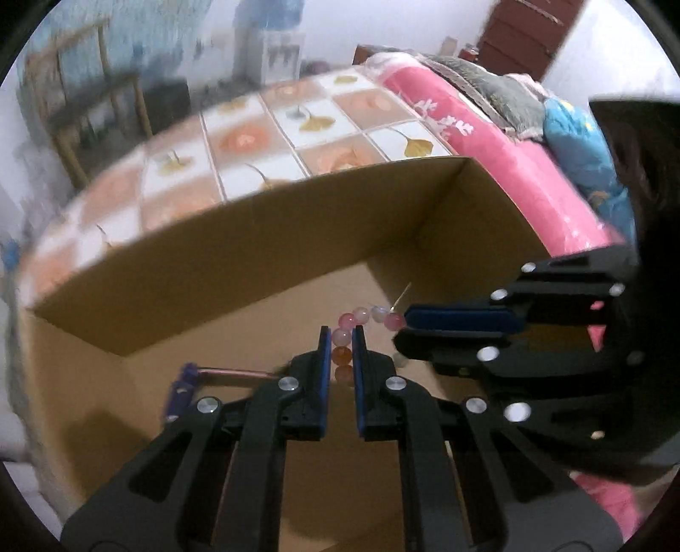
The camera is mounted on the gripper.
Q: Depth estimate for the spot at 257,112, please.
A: 12.4 in or so.
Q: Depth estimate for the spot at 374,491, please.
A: 5.9 in or so.
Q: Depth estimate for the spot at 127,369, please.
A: 5.7 in or so.
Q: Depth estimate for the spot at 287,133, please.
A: 11.9 in or so.
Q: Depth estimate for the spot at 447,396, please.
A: 7.7 in or so.
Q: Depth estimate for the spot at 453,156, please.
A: 6.1 in or so.
